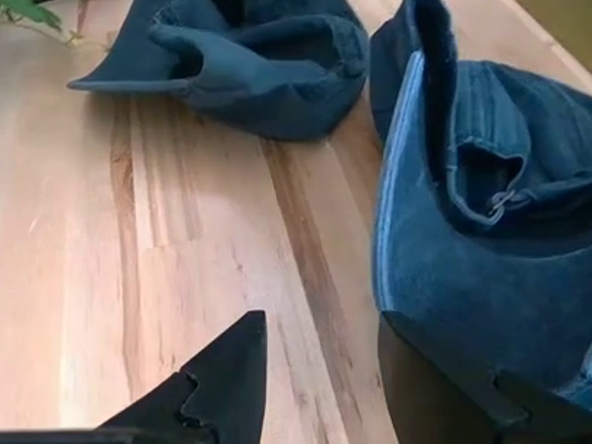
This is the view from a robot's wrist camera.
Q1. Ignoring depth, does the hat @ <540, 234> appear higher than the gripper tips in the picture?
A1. yes

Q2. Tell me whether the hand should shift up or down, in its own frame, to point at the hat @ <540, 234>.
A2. down

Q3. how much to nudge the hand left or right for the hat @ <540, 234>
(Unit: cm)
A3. right by 12.0 centimeters

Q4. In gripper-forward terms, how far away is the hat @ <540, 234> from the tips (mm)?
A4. 135 millimeters

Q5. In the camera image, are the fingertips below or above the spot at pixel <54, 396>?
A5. above

